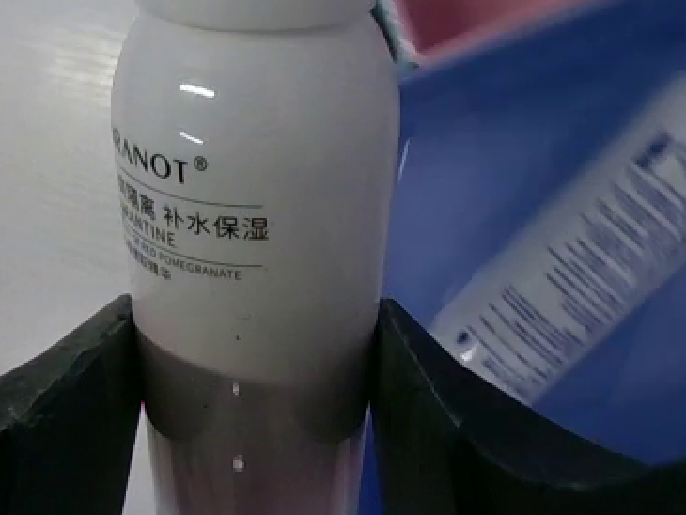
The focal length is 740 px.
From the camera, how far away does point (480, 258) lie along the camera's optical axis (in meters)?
0.292

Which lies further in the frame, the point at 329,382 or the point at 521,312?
the point at 521,312

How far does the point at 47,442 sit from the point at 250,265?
0.035 meters

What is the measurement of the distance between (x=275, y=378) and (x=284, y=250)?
23 millimetres

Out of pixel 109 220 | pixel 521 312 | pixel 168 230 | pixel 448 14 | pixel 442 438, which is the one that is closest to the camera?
pixel 442 438

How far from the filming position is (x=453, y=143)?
290 millimetres

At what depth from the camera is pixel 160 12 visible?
9.3cm

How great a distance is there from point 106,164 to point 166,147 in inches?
9.53

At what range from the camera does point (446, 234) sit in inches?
11.57

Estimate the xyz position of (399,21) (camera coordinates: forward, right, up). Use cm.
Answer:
(22.0, 1.7, 7.1)

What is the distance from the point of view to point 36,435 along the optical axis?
0.081m

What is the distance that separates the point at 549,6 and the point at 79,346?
0.227 metres

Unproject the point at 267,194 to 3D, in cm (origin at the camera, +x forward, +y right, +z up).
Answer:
(9.8, -1.0, 0.8)

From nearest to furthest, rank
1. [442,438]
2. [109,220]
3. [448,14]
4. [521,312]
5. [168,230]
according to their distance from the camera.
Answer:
[442,438], [168,230], [521,312], [448,14], [109,220]

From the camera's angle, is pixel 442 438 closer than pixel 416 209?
Yes

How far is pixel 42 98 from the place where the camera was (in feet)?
1.068

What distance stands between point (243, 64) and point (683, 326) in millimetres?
238

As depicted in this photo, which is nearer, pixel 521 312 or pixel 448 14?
pixel 521 312

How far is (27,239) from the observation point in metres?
0.334

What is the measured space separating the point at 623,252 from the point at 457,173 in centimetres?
7.2

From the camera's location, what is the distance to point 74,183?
0.326m

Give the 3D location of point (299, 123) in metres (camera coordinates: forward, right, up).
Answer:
(0.095, -0.006, 0.018)

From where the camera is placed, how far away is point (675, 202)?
238mm
